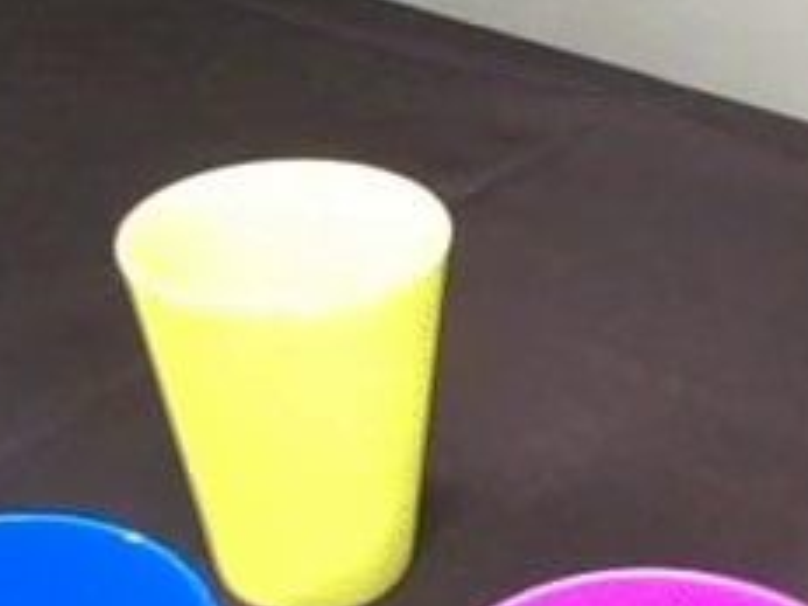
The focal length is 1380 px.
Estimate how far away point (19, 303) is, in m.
0.402
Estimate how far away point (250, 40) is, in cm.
57.8
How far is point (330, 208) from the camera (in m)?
0.293
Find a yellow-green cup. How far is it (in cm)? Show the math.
Pixel: (320, 488)
Edge pixels: (159, 387), (431, 387)
Size in the image = 431 - 159 = 272 px
Physical size ≈ 5.3 cm
Distance from the camera = focal length × physical size / size in the image = 1380 × 5.3 / 272 = 26.9 cm
